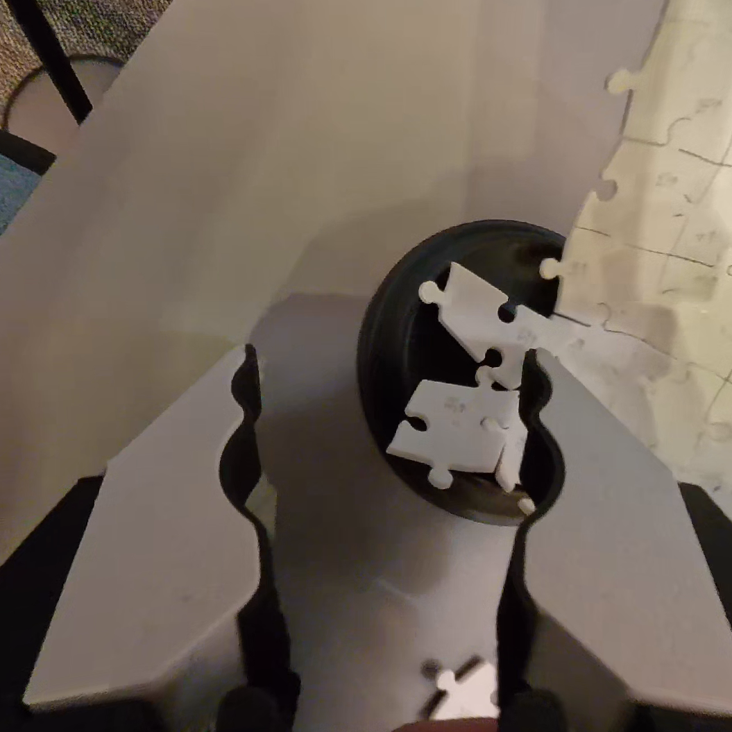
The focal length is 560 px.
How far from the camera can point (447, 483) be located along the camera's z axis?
0.141 meters

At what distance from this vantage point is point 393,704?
5.72 inches

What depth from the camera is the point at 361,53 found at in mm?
176

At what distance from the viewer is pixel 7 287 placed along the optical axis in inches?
5.88

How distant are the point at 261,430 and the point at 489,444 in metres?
0.061

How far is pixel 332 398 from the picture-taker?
0.158 metres

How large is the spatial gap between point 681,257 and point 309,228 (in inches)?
3.93

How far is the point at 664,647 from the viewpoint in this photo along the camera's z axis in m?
0.062

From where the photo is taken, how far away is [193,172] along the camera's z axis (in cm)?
16.2

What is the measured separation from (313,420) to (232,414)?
0.052 metres

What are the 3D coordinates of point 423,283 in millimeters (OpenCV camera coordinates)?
(17, -22, 160)

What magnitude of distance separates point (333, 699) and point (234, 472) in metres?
0.085

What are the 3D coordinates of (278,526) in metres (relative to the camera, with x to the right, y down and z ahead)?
(-0.023, 0.044, 0.149)

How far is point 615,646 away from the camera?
0.062 meters

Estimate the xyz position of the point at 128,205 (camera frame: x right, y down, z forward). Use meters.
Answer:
(-0.063, -0.042, 0.158)

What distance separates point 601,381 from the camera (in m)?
0.146
